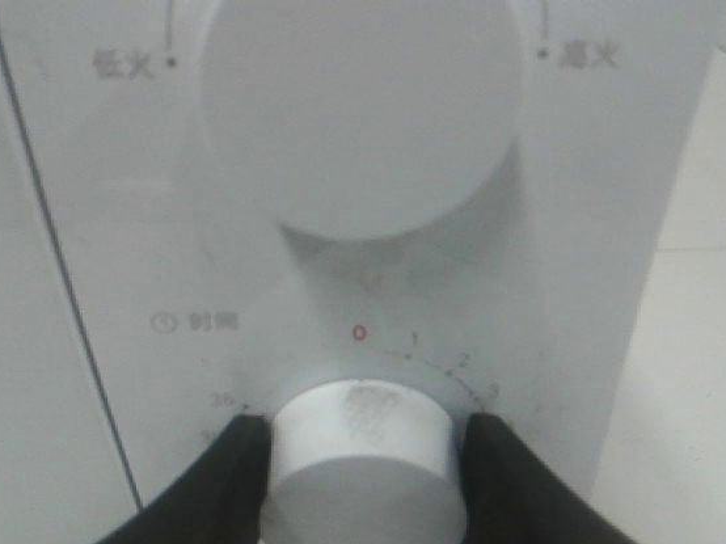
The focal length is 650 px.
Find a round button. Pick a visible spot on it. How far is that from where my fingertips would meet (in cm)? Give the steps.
Where the fingertips would meet: at (362, 461), depth ≈ 12.0 cm
Round button: at (358, 117), depth ≈ 7.5 cm
Ahead = object depth - fingertip depth = 7.5 - 12.0 = -4.5 cm
Right of the fingertips ≈ -0.1 cm
Down from the fingertips ≈ -5.1 cm
Total distance = sqrt(ahead^2 + right^2 + down^2) = sqrt((-4.5)^2 + (-0.1)^2 + (-5.1)^2) = 6.8 cm
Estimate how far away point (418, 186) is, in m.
0.080
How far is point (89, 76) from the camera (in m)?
0.088
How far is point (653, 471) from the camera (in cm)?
25.4
